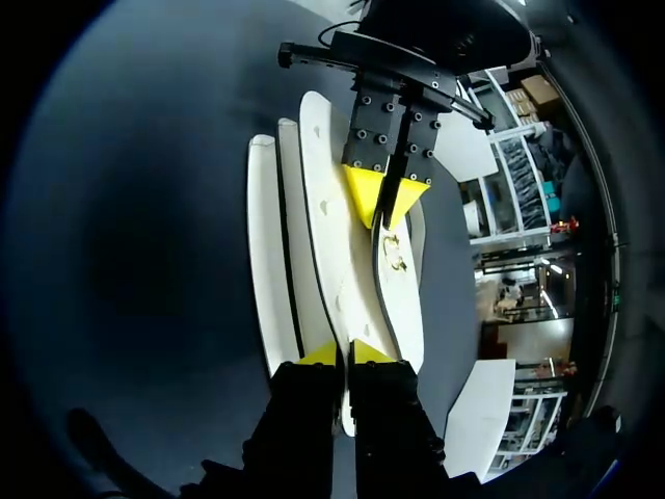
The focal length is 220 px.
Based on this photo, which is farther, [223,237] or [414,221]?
[414,221]

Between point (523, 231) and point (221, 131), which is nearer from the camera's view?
point (221, 131)

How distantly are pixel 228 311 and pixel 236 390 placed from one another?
0.166ft

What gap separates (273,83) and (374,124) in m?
0.129

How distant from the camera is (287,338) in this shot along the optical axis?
0.133 meters

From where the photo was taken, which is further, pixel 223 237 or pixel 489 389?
pixel 489 389

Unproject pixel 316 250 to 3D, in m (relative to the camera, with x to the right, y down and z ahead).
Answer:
(-0.012, -0.003, 0.091)

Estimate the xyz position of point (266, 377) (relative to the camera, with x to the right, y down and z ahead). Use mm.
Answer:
(-51, 78, 122)

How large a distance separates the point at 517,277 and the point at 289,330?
12.631 feet

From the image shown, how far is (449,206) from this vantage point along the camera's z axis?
0.472m

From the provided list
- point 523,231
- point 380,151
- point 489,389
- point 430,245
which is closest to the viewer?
point 380,151

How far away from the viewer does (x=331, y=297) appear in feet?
0.314

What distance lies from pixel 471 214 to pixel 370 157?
2390 millimetres

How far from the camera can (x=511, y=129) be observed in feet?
5.529

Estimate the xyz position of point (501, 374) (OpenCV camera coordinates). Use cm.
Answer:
(45.1, 33.5, 44.3)

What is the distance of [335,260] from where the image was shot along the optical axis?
101mm

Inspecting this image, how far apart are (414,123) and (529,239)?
2.560 meters

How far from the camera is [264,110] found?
0.144 m

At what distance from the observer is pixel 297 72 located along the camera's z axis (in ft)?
0.575

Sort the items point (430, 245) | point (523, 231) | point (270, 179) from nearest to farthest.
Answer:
point (270, 179) < point (430, 245) < point (523, 231)

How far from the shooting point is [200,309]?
0.101 meters

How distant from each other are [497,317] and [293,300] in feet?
13.005

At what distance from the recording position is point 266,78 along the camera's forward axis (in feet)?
0.478
